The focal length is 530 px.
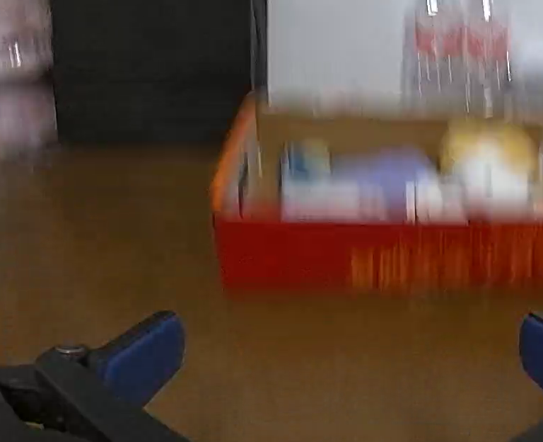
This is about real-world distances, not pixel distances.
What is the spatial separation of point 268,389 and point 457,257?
0.147 m

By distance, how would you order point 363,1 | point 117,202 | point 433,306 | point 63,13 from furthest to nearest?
point 363,1, point 63,13, point 117,202, point 433,306

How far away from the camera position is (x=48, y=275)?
39.1 cm

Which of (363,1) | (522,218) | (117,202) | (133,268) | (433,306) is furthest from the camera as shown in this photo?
(363,1)

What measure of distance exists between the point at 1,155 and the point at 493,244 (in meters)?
0.580

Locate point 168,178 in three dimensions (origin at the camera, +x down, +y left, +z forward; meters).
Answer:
(-0.042, 0.106, 0.538)

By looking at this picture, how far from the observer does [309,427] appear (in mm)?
262

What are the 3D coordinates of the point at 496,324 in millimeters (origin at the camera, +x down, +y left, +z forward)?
(70, -146, 322)

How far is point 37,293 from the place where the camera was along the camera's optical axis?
368 mm

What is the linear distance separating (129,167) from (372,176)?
0.868 ft

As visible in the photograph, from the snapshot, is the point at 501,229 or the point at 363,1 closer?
the point at 501,229

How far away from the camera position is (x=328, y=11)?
24.54 inches

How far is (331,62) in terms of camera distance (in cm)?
65.6

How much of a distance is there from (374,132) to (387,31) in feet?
0.626

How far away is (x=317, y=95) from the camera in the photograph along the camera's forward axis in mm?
679

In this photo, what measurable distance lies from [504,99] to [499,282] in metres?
0.356

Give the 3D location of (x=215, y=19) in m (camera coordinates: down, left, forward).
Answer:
(-0.209, 0.063, 0.527)

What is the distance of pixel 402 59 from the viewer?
0.639 metres

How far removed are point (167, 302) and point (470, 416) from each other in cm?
21.0

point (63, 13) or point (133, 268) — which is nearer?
point (133, 268)

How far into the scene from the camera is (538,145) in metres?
0.506

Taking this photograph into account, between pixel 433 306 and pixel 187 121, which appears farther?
pixel 187 121

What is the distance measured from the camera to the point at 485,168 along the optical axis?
16.97 inches
